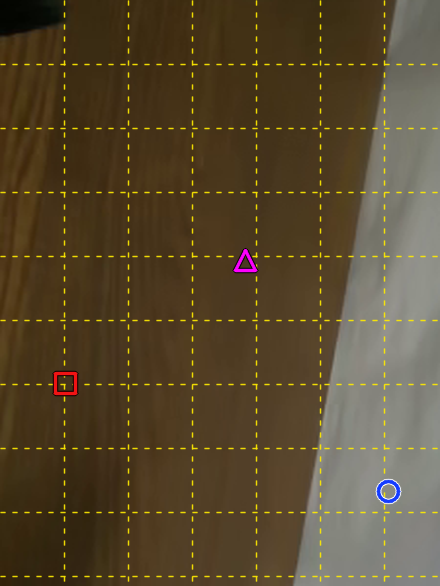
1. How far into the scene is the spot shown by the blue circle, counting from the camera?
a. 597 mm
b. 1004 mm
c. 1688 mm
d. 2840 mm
a.
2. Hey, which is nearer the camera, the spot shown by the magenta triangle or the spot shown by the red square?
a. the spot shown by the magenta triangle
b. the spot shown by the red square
b.
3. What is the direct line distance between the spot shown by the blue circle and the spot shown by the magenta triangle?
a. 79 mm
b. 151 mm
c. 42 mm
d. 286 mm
d.
